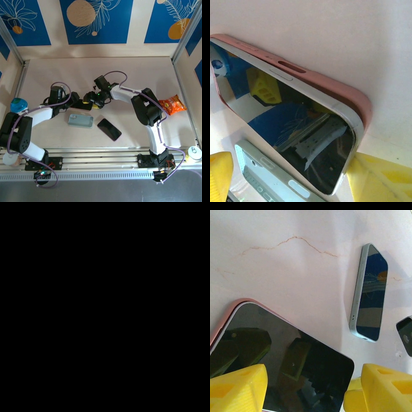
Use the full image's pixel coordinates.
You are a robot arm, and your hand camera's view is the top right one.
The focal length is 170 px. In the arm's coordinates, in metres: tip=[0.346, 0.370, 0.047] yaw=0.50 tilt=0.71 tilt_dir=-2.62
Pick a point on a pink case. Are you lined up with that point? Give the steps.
Pink case: at (322, 82)
Spot straight below the gripper: (320, 133)
Gap right in the picture ≈ 0.003 m
Gap up in the picture ≈ 0.041 m
Picture right, in the arm's axes = (cos(yaw), sin(yaw)) = (cos(0.50), sin(0.50)) = (0.878, 0.479)
Picture up, in the arm's axes = (-sin(yaw), cos(yaw)) = (-0.479, 0.878)
Move = gap right * picture right + gap up * picture up = 0.003 * (0.878, 0.479) + 0.041 * (-0.479, 0.878) = (-0.017, 0.037) m
New position = tip + move = (0.346, 0.370) + (-0.017, 0.037) = (0.329, 0.407) m
Length of the move = sqrt((-0.017)^2 + 0.037^2) = 0.041 m
Lined up (within 0.02 m)? 0.041 >= 0.02, so no
